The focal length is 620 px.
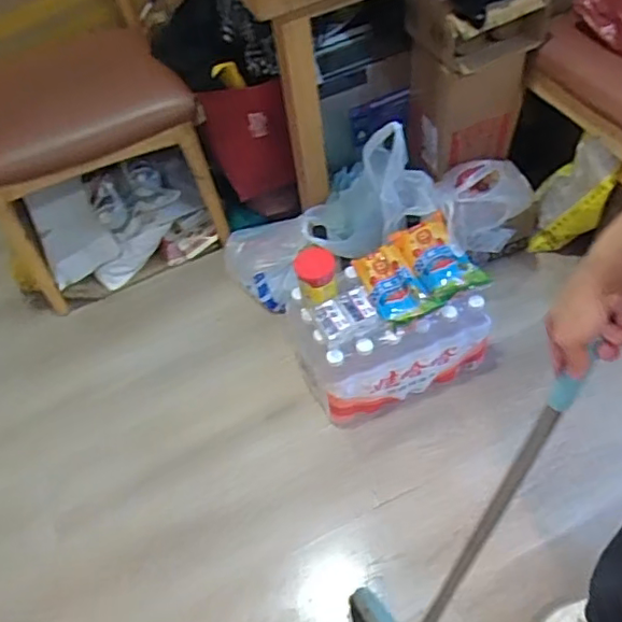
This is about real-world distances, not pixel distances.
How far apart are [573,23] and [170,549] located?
1.350m

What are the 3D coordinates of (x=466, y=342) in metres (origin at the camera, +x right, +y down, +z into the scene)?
(0.320, 0.065, 1.278)

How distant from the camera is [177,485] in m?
1.339

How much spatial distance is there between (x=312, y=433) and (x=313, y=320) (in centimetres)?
29.3

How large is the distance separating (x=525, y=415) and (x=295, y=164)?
80.7 centimetres

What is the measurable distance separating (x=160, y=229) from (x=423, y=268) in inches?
29.81

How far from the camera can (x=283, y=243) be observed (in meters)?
1.536

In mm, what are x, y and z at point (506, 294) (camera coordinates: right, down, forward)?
(467, -40, 1481)

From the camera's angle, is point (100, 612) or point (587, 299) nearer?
point (587, 299)

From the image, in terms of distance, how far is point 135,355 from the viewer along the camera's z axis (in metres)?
1.544

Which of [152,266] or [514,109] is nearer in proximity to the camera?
[514,109]

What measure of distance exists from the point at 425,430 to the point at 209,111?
85.8cm

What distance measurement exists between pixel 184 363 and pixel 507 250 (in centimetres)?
84.0

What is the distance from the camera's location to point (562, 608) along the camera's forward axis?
108.3 centimetres

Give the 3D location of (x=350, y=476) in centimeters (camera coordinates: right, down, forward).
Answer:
(8.2, 34.1, 129.5)

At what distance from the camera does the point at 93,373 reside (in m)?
1.516

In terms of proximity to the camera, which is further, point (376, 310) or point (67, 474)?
point (67, 474)

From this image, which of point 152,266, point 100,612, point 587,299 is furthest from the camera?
point 152,266

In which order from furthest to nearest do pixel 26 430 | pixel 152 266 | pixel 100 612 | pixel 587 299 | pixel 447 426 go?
pixel 152 266
pixel 26 430
pixel 447 426
pixel 100 612
pixel 587 299

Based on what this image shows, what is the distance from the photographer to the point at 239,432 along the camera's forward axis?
1.400m

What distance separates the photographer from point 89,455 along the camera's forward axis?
139.0 cm

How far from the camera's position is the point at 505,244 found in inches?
59.73

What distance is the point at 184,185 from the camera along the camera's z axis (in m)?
1.664
